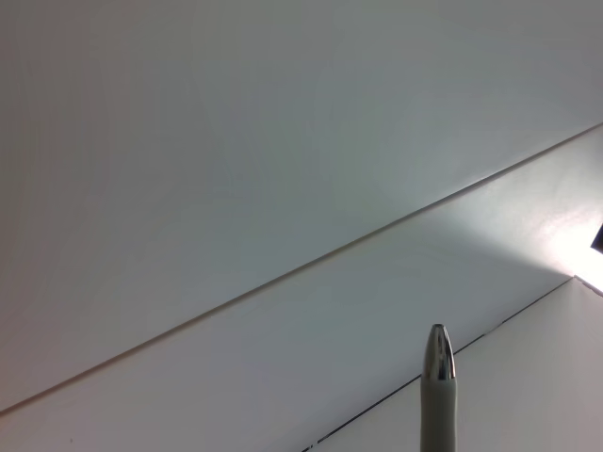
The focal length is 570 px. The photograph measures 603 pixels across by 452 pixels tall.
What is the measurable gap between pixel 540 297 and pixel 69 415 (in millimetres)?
836

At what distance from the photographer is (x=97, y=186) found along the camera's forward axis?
371 millimetres

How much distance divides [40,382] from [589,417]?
2.567ft

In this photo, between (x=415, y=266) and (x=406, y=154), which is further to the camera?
(x=415, y=266)

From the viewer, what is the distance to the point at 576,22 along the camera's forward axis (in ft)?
1.864

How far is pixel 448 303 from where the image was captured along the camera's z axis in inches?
31.79

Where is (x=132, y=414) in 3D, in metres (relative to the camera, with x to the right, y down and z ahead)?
(-0.148, 0.170, 0.525)

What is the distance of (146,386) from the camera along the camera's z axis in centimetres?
51.3

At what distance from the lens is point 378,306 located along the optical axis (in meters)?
0.684

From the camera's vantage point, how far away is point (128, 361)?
0.479 meters

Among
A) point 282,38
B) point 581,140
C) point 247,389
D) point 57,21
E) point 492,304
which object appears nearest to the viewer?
point 57,21

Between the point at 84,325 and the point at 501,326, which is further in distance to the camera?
the point at 501,326

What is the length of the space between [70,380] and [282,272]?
197 millimetres

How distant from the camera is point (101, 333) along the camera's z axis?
1.450 feet

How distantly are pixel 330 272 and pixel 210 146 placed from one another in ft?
0.736

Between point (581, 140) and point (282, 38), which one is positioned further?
point (581, 140)

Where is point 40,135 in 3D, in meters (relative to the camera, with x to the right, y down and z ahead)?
(-0.146, -0.054, 0.333)

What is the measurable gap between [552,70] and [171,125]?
1.377ft

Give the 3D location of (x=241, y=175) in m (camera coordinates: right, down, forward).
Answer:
(-0.040, -0.040, 0.432)

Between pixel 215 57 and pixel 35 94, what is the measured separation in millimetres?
110

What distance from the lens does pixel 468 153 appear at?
59.7 centimetres

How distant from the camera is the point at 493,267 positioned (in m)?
0.822

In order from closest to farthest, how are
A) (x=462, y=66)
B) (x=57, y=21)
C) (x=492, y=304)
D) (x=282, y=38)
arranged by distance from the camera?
(x=57, y=21), (x=282, y=38), (x=462, y=66), (x=492, y=304)
